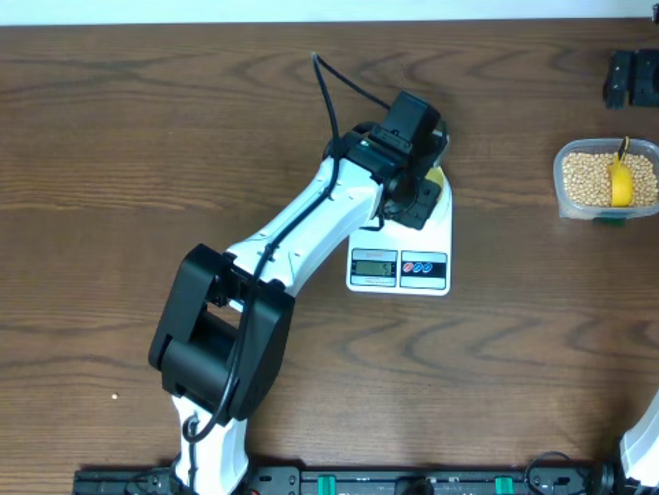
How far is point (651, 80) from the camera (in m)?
0.735
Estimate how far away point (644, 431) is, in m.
0.654
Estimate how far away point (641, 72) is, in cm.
73.4
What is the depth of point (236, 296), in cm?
51.2
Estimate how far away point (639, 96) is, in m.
0.737
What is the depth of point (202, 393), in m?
0.502
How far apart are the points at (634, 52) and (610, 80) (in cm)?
4.0
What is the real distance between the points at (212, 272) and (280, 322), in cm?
6.5
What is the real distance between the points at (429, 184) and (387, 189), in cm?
16.6
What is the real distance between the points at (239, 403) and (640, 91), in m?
0.577
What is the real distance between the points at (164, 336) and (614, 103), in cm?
59.0
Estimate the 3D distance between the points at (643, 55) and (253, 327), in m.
0.564
